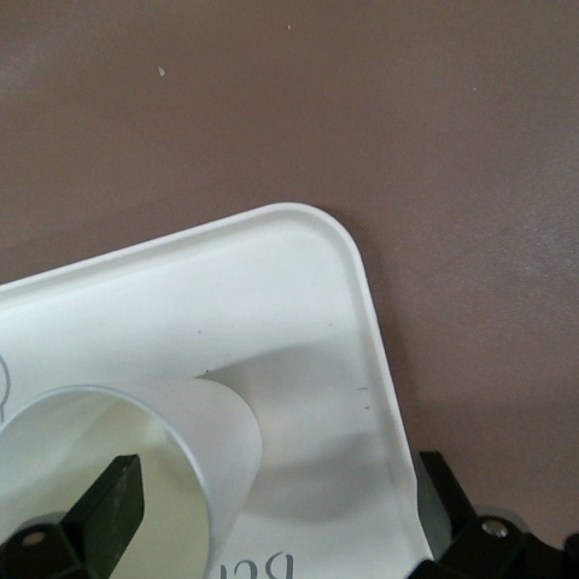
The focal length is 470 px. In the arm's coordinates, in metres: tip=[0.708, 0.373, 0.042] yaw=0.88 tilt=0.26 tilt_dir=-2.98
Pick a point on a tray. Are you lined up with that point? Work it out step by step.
Tray: at (252, 300)
Where the gripper would land: (303, 433)
Error right in the image ≈ -0.022 m
Error up in the image ≈ 0.058 m
Image right, in the arm's axes = (cos(yaw), sin(yaw)) = (cos(0.88), sin(0.88)) = (0.637, 0.771)
Image up, in the arm's axes = (-sin(yaw), cos(yaw)) = (-0.771, 0.637)
Move = error right × image right + error up × image up = -0.022 × (0.637, 0.771) + 0.058 × (-0.771, 0.637) = (-0.059, 0.020) m
New position = tip + move = (0.708, 0.373) + (-0.059, 0.020) = (0.649, 0.393) m
Length of the move = √((-0.059)² + 0.020²) = 0.062 m
Lined up (within 0.02 m)? 0.062 ≥ 0.02, so no
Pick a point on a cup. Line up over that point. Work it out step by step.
Cup: at (191, 431)
Where the gripper would land: (303, 433)
Error right in the image ≈ -0.021 m
Error up in the image ≈ 0.016 m
Image right, in the arm's axes = (cos(yaw), sin(yaw)) = (cos(0.88), sin(0.88)) = (0.637, 0.771)
Image up, in the arm's axes = (-sin(yaw), cos(yaw)) = (-0.771, 0.637)
Move = error right × image right + error up × image up = -0.021 × (0.637, 0.771) + 0.016 × (-0.771, 0.637) = (-0.026, -0.006) m
New position = tip + move = (0.708, 0.373) + (-0.026, -0.006) = (0.682, 0.367) m
Length of the move = √((-0.026)² + (-0.006)²) = 0.027 m
Lined up already (within 0.02 m)? 0.027 ≥ 0.02, so no
